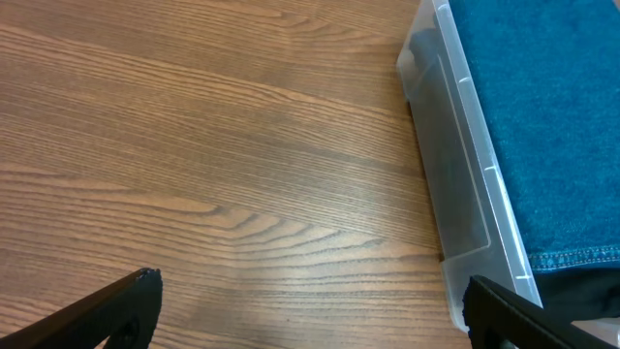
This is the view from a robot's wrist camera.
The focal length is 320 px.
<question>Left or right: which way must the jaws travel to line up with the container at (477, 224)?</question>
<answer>right</answer>
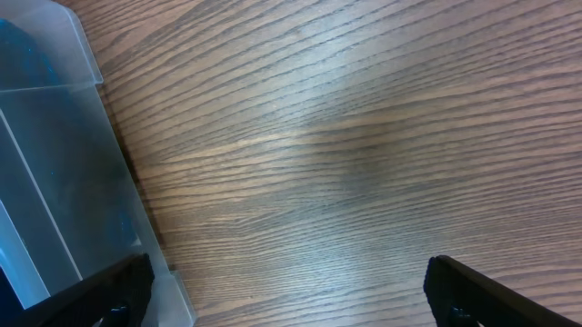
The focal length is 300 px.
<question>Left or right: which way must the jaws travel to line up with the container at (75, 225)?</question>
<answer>left</answer>
